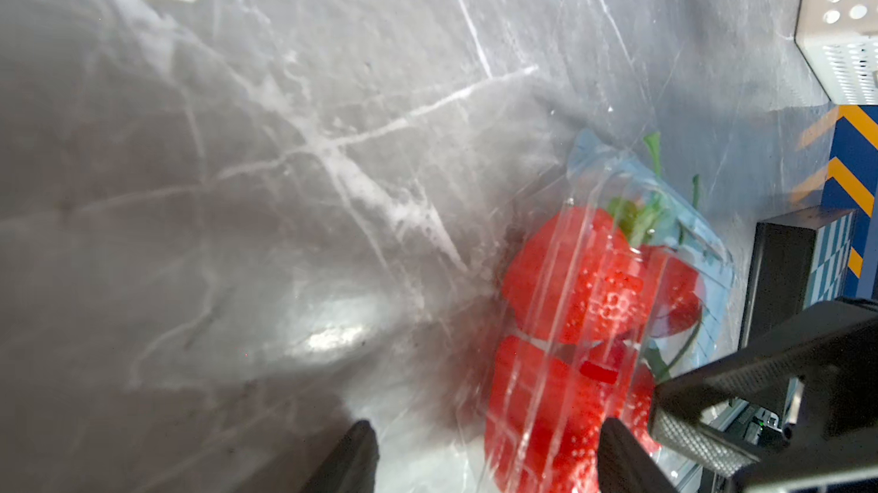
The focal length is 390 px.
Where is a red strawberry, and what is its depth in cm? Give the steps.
Pixel: (604, 303)
Edges: (520, 327), (629, 247)
Apparent size = √((629 − 520)² + (327 − 247)²) = 135 px
Real size ≈ 4.0 cm
Depth = focal length × real size ÷ apparent size = 390 × 4.0 ÷ 135 = 11.6 cm
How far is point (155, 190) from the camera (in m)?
0.066
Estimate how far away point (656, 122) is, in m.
0.181
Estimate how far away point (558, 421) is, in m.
0.110
